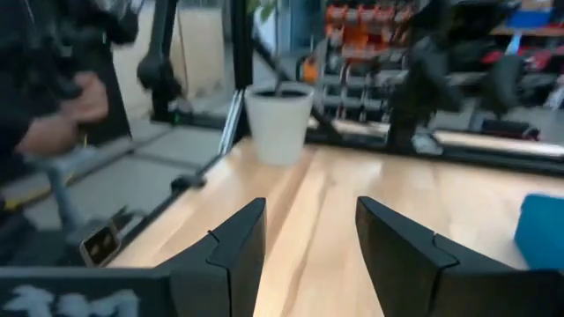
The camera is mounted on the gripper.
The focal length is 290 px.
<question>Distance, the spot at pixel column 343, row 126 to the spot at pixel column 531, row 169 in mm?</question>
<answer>388 millimeters</answer>
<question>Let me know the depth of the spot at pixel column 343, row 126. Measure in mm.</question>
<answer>723 millimeters</answer>
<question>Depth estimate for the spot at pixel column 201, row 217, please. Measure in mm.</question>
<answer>423 millimeters</answer>
